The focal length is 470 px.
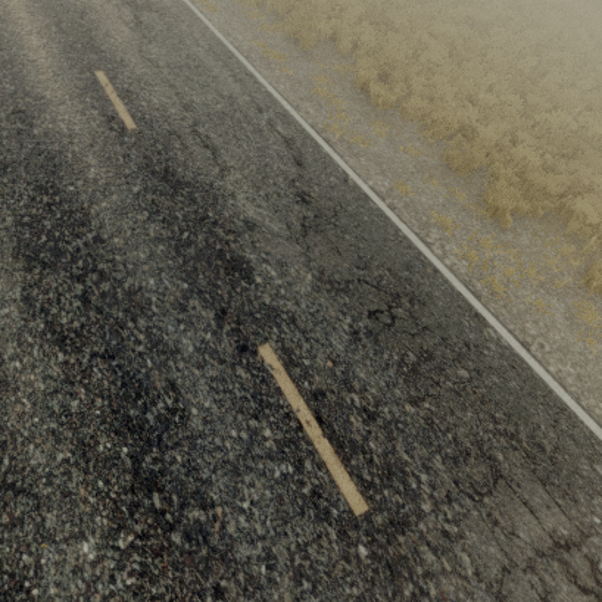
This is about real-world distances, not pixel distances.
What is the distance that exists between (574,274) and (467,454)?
4771 millimetres

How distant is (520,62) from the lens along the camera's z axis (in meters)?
14.2

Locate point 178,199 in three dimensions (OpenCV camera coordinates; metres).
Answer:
(-2.09, -1.74, 7.63)

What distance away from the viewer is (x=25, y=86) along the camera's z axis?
850 cm

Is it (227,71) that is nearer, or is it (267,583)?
(267,583)

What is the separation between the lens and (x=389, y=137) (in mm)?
10717

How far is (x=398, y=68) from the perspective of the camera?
1203cm

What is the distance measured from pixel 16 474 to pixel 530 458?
6.06 m

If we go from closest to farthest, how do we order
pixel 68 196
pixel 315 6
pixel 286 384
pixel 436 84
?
pixel 286 384 → pixel 68 196 → pixel 436 84 → pixel 315 6

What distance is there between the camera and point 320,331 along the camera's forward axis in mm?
6806

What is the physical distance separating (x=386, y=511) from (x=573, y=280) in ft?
19.4

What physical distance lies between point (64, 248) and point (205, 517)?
4185mm

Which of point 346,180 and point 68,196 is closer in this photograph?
point 68,196

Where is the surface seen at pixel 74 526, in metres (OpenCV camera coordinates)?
(-2.32, 2.25, 4.76)

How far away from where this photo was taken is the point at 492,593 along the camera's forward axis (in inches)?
216

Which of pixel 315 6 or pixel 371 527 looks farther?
pixel 315 6

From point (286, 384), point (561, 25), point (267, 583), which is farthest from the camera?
point (561, 25)

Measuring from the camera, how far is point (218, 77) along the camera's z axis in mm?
10306

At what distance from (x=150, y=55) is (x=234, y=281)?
6867 mm

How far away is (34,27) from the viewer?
32.2 ft

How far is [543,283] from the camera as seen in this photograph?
8953 mm

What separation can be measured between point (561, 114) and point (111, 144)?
35.7 ft

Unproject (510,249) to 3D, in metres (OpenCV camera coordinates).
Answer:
(3.74, -1.01, 9.20)
